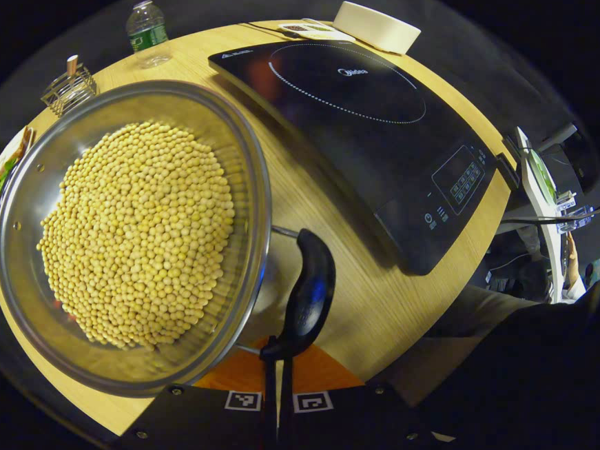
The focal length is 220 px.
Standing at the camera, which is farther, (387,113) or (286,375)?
(387,113)

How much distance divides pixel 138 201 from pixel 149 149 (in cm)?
5.7

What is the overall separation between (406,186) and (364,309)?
4.59 inches

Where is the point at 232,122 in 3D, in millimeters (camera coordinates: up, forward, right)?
(74, 121, -41)

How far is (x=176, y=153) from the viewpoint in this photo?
0.155m

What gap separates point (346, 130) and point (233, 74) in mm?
127

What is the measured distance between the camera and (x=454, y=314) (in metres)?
0.175

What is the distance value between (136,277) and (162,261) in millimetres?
28

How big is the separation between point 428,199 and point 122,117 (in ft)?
0.939

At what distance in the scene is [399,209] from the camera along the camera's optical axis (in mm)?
147

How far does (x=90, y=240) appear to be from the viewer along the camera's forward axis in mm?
121

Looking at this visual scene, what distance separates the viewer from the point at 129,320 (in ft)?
0.385

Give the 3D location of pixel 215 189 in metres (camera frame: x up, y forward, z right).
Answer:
(0.031, 0.156, -0.063)

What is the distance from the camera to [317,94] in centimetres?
16.5

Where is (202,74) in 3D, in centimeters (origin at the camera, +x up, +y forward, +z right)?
(23.6, 21.1, -12.2)

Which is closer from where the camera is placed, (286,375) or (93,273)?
(286,375)

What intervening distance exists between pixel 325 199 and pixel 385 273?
0.290ft

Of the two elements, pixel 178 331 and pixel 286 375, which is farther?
pixel 178 331

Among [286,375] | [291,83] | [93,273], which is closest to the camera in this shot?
[286,375]

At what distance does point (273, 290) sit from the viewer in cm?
15.7

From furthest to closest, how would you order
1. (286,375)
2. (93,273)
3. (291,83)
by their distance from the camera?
1. (291,83)
2. (93,273)
3. (286,375)

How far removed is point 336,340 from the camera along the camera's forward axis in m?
0.156

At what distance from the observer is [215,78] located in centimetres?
21.0
